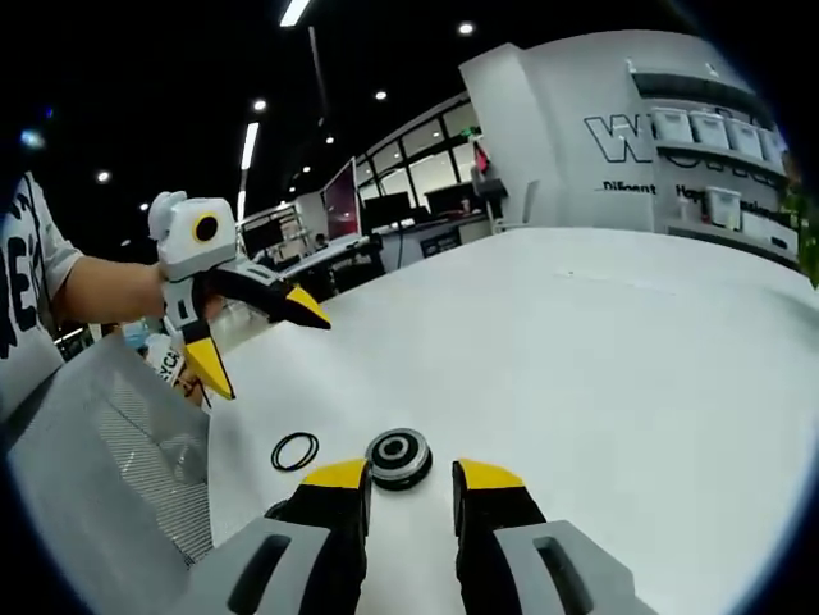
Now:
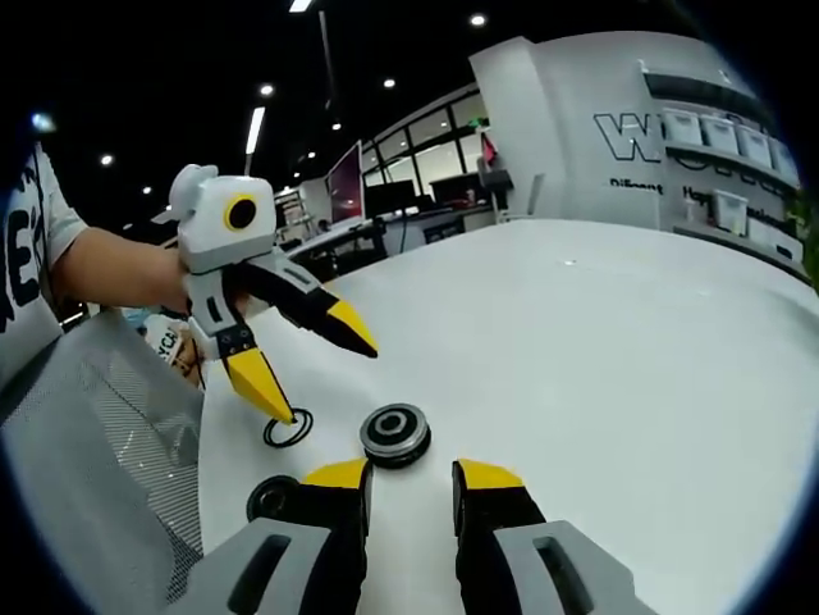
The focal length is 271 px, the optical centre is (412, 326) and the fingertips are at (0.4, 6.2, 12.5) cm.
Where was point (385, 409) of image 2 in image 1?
[388, 434]
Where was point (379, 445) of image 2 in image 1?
[383, 469]
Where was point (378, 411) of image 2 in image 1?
[381, 437]
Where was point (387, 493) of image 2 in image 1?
[389, 511]
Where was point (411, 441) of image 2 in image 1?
[413, 464]
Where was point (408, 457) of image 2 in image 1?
[411, 480]
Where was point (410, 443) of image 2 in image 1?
[412, 467]
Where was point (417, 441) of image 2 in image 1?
[419, 464]
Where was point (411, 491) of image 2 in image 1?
[413, 509]
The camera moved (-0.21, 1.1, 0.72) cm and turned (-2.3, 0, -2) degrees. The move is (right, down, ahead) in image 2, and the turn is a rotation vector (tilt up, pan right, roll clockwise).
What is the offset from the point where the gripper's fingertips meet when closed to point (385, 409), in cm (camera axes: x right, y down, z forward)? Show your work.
Same point in image 1: (388, 434)
Lens distortion: too large to triangulate
Estimated depth ≈ 17.0 cm
Right of the camera ≈ -1.7 cm
Down from the camera ≈ 5.4 cm
From the fingertips = (right, down, depth) - fingertips = (-1.7, 5.4, 17.0) - (0.4, 6.2, 12.5) = (-2.1, -0.8, 4.5) cm
Between the fingers? no
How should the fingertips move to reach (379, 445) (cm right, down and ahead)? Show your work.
Same point in image 1: (383, 469)
Lens distortion: small
Corrected for the turn = (383, 469) rotated by (2.3, 0, 2) degrees = (379, 454)
Shift in y = 454 - 445 = 9 px, too small to triangulate
Estimated depth ≈ 14.5 cm
Right of the camera ≈ -1.9 cm
Down from the camera ≈ 6.9 cm
From the fingertips = (right, down, depth) - fingertips = (-1.9, 6.9, 14.5) - (0.4, 6.2, 12.5) = (-2.3, 0.7, 2.0) cm
Between the fingers? no
